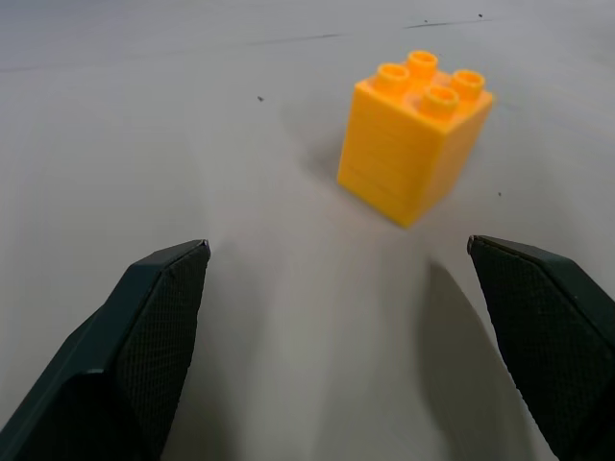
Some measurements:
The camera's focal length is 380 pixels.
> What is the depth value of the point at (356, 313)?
4.0 inches
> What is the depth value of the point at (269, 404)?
3.3 inches
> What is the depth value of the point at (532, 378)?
2.8 inches
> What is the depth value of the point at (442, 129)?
3.9 inches
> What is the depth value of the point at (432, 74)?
4.4 inches
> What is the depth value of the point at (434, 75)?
4.5 inches
